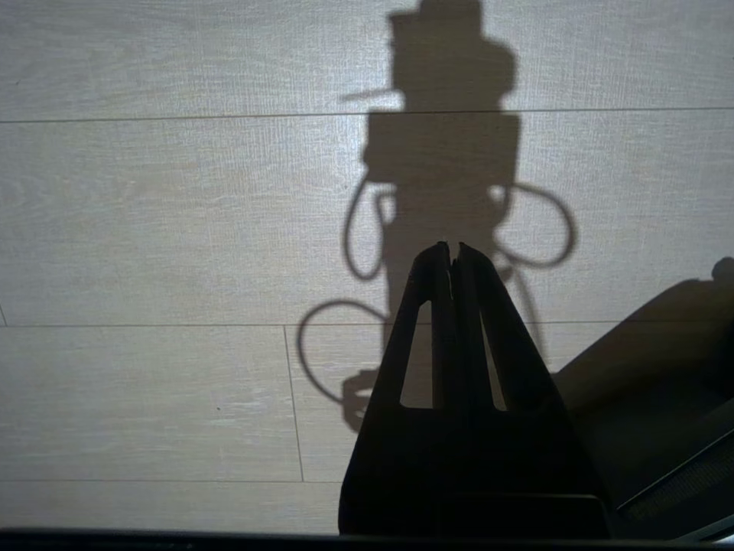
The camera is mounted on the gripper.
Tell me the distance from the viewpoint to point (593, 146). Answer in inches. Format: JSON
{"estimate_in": 16.2}
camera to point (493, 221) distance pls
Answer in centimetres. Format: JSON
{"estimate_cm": 44.0}
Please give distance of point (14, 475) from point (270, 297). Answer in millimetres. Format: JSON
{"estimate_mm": 398}
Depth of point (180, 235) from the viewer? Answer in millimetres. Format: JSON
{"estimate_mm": 474}
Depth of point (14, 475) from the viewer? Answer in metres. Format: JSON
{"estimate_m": 0.605}
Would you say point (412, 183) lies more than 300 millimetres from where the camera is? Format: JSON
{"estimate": true}
